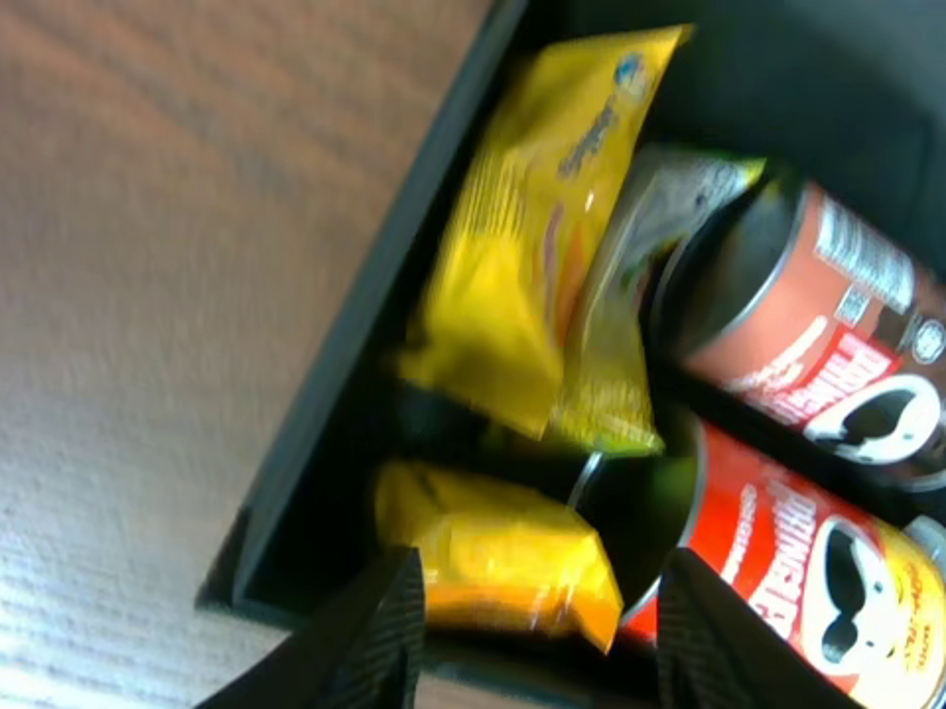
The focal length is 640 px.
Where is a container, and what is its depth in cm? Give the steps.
Position in the image: (801, 314)
Opposite edges: (788, 425), (906, 255)
Span in pixels = sqrt((906 - 788)^2 + (425 - 255)^2) = 207 px
Real span: about 6.1 cm
Depth = focal length * real span / span in pixels = 640 * 6.1 / 207 = 18.9 cm
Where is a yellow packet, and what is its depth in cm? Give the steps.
Position in the image: (542, 180)
Opposite edges: (464, 181), (604, 230)
Span in pixels = sqrt((604 - 464)^2 + (230 - 181)^2) = 148 px
Real span: about 3.9 cm
Depth = focal length * real span / span in pixels = 640 * 3.9 / 148 = 16.9 cm
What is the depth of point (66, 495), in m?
0.170
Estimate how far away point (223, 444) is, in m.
0.184
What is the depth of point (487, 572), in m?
0.140
